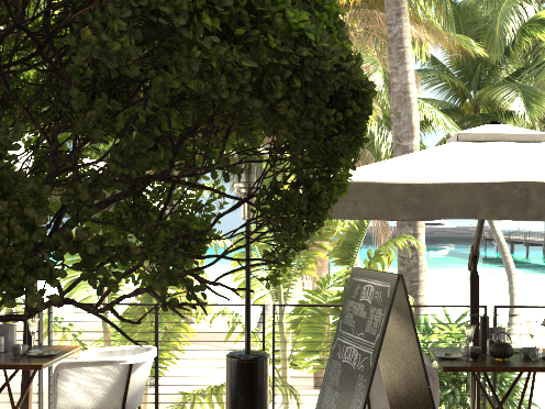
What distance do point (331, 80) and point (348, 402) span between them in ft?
10.1

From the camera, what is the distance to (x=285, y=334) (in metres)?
13.8

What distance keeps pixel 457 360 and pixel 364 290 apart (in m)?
1.49

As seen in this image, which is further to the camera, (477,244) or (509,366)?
(477,244)

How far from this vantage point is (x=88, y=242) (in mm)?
1730

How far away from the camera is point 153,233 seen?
1882mm

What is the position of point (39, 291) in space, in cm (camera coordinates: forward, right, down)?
(175, -41, 15)

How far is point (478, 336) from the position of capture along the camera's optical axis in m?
7.25

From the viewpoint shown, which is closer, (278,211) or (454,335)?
(278,211)

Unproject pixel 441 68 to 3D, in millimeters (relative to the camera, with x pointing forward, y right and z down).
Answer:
(34620, 6014, -4833)

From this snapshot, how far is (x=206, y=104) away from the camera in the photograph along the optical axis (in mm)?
1799

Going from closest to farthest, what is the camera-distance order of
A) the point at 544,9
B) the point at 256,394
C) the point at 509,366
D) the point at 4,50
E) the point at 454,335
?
the point at 4,50 < the point at 509,366 < the point at 256,394 < the point at 454,335 < the point at 544,9

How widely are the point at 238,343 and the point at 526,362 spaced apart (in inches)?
945

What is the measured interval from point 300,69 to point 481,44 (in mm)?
32236

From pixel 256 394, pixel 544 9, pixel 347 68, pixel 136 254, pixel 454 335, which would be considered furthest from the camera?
pixel 544 9

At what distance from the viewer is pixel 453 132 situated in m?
29.3

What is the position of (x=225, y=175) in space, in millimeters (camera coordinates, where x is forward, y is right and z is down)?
(1858, -87, -54)

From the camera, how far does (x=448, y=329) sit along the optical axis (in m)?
12.3

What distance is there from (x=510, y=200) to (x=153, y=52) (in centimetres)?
384

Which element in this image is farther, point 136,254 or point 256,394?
point 256,394

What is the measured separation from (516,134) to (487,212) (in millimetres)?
1080

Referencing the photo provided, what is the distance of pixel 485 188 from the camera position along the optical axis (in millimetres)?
5305

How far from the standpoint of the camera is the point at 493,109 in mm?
36929
